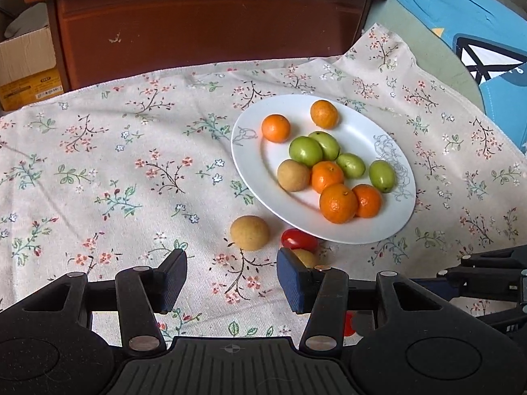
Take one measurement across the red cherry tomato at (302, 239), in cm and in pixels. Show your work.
Real size ≈ 3.0 cm
Opposite edges: (281, 237), (318, 242)
Size in pixels = √((318 − 281)² + (242 − 237)²) = 37 px
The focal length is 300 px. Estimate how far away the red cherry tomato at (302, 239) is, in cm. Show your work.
Distance = focal length × real size ÷ size in pixels = 300 × 3.0 ÷ 37 = 24.3 cm
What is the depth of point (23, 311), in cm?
6.2
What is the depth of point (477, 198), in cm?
30.2
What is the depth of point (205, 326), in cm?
19.0
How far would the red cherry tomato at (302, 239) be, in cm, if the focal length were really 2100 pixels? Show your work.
Distance = focal length × real size ÷ size in pixels = 2100 × 3.0 ÷ 37 = 170.3 cm
